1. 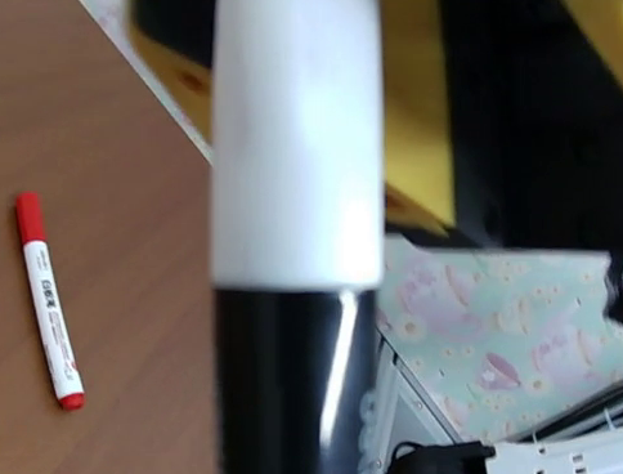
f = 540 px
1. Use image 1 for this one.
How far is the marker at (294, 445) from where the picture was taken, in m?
0.045 metres
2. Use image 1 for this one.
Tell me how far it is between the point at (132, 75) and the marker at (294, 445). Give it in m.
0.544 metres
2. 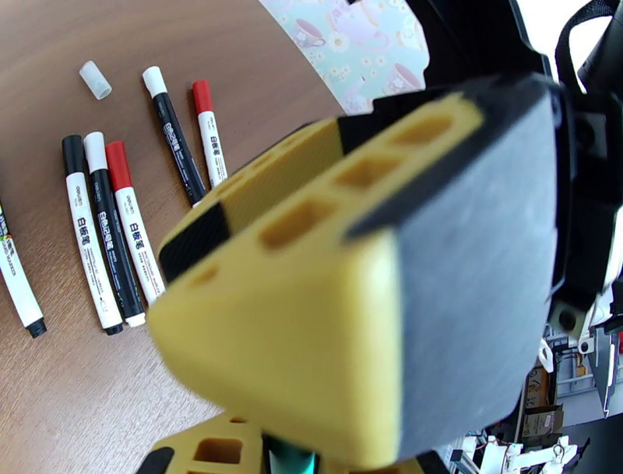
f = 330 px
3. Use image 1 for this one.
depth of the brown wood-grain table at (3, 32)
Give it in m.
0.390 metres
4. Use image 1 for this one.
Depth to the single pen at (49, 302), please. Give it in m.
0.294 metres
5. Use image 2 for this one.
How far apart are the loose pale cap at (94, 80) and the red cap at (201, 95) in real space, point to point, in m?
0.107 metres
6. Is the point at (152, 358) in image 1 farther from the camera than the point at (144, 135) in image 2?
yep
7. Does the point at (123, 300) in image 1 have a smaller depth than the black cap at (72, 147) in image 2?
nope
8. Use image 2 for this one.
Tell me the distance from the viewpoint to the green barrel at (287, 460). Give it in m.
0.068 metres
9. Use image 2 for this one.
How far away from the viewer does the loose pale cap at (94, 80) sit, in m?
0.200 metres
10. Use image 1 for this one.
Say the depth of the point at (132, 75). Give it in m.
0.522 metres
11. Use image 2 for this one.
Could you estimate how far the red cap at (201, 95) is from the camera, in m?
0.276 metres
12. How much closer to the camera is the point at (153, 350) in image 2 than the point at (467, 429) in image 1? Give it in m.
0.477 metres
